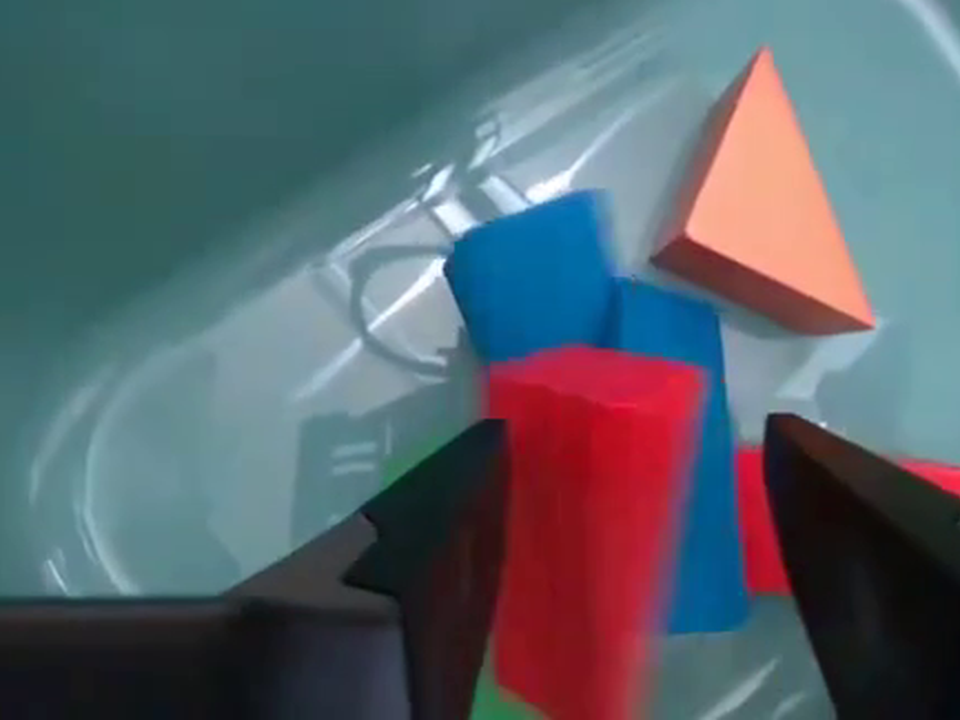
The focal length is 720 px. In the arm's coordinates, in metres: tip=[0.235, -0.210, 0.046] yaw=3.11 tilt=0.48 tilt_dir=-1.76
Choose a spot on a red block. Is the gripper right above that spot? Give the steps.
Red block: pixel (590, 510)
Going straight down, the gripper lands at: (637, 447)
Offset right in the picture ~ -0.010 m
Offset up in the picture ~ -0.007 m
Picture right, in the arm's axes = (cos(yaw), sin(yaw)) = (cos(3.11), sin(3.11)) = (-1.000, 0.032)
Picture up, in the arm's axes = (-sin(yaw), cos(yaw)) = (-0.032, -1.000)
Move = offset right * picture right + offset up * picture up = -0.010 * (-1.000, 0.032) + (-0.007) * (-0.032, -1.000) = (0.010, 0.007) m
Target = tip + move = (0.235, -0.210) + (0.010, 0.007) = (0.245, -0.203) m
Length of the move = sqrt(0.010**2 + 0.007**2) = 0.012 m
Lined up (within 0.02 m)? 0.012 < 0.02, so yes
